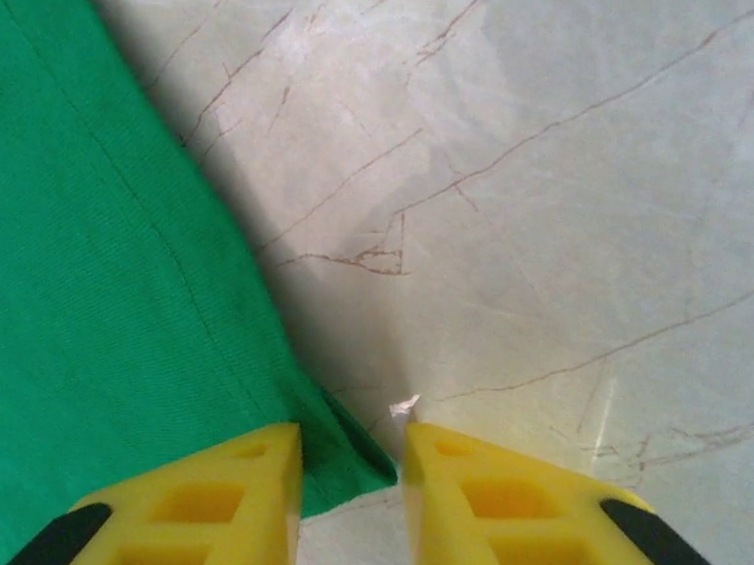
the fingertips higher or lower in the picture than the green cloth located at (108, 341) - lower
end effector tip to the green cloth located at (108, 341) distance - 54 mm
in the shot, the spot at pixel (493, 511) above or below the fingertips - below
